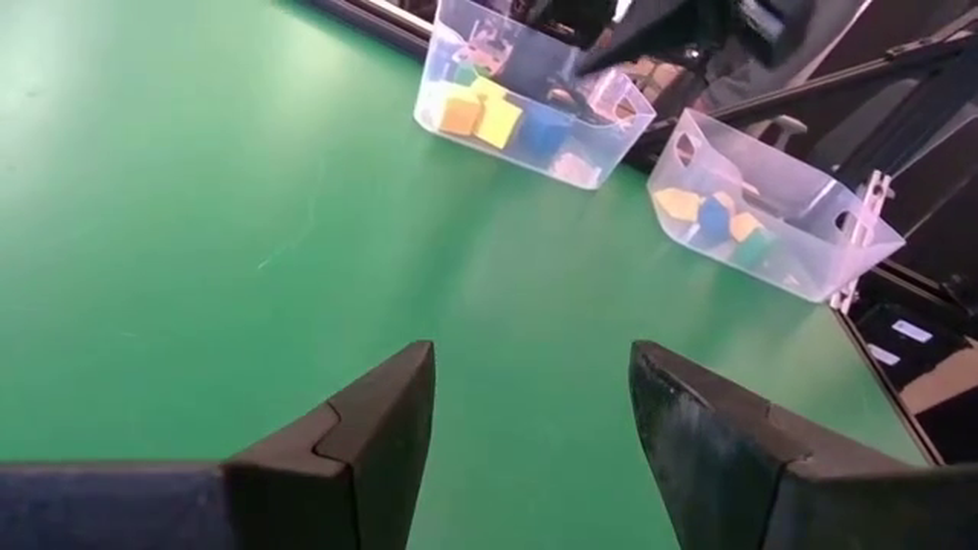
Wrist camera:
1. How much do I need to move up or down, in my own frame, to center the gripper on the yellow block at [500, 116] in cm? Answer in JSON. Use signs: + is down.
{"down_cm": -4.2}
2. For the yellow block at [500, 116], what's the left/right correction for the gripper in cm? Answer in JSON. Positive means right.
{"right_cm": -0.5}
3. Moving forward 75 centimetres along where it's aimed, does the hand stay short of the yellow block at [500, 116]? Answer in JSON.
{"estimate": false}
